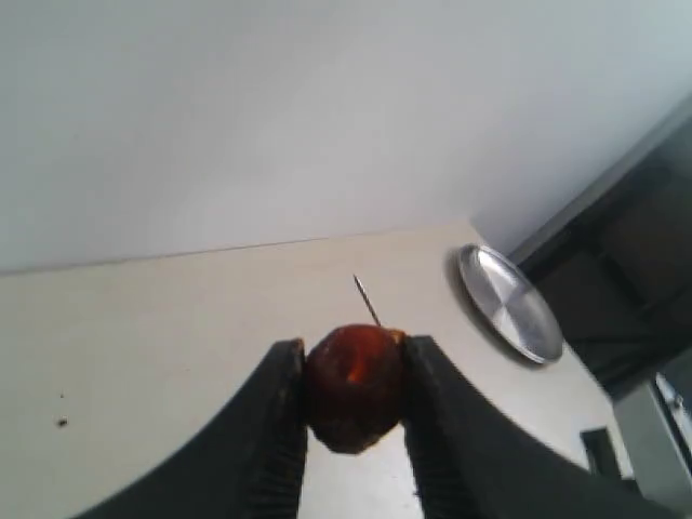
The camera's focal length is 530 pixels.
range offset the round metal dish at (509, 318) behind the spot at pixel (212, 433) (cm)	72.1
range offset the spot at pixel (329, 57) behind the spot at pixel (386, 398) (cm)	24.5
range offset the spot at pixel (622, 342) behind the spot at pixel (508, 122) (cm)	222.4
range offset the spot at pixel (642, 290) behind the spot at pixel (491, 43) (cm)	266.5
measured distance the spot at pixel (386, 398) to the round metal dish at (509, 318) (cm)	73.8
direct distance the spot at pixel (491, 43)–the spot at pixel (212, 433) (cm)	48.0
